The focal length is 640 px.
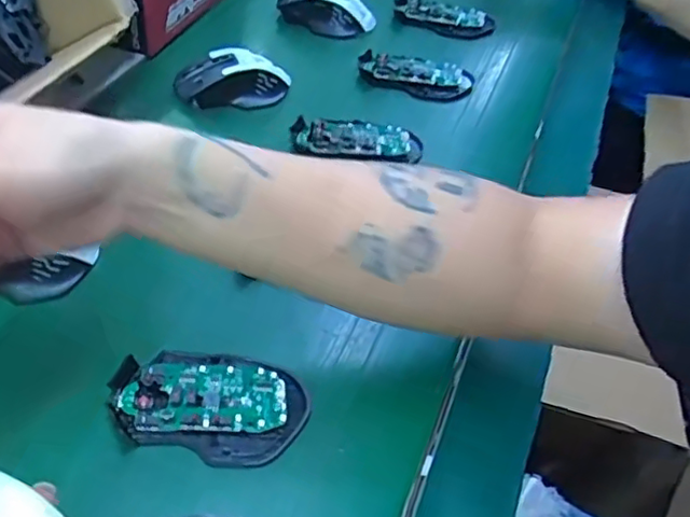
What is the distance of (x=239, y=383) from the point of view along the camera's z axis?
38.9 centimetres

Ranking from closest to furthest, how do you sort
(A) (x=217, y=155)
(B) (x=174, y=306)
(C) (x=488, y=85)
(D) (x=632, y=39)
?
(A) (x=217, y=155) < (B) (x=174, y=306) < (C) (x=488, y=85) < (D) (x=632, y=39)

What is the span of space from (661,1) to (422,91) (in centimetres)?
34.4

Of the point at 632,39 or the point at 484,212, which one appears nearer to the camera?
the point at 484,212

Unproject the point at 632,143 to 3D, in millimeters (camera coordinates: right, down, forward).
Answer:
(476, -193, 1207)

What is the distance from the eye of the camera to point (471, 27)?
0.80 m

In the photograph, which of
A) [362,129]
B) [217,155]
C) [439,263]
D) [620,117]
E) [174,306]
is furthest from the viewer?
[620,117]

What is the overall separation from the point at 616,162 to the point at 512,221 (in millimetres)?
975

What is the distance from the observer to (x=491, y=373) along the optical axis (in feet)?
1.45

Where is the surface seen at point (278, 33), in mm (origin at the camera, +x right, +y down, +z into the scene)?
(-79, -257, 743)

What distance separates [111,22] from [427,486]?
401mm

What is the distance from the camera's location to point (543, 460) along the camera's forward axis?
2.401 ft

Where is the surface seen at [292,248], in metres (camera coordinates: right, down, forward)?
(-0.028, -0.005, 0.328)

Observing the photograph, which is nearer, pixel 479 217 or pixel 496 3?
pixel 479 217

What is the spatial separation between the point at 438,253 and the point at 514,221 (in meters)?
0.04

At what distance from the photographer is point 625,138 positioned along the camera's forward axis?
1204 mm

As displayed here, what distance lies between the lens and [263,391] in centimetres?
38.9

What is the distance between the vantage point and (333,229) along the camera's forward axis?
32.6cm

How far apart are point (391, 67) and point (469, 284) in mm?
407

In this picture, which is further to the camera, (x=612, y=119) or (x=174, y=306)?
(x=612, y=119)

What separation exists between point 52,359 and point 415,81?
17.88 inches

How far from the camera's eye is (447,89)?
2.262 feet

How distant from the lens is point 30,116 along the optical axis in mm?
264
